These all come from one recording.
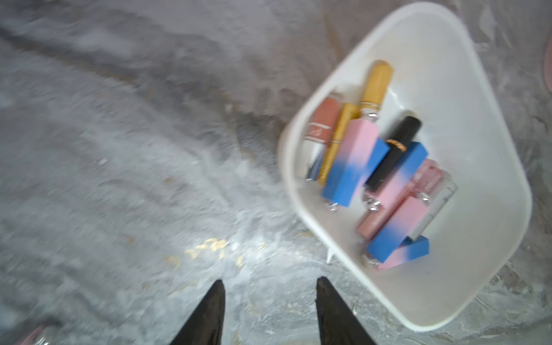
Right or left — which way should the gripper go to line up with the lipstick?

Right.

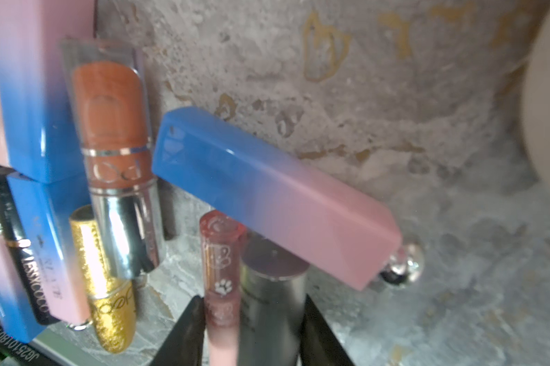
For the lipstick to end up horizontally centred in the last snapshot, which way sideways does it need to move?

Right.

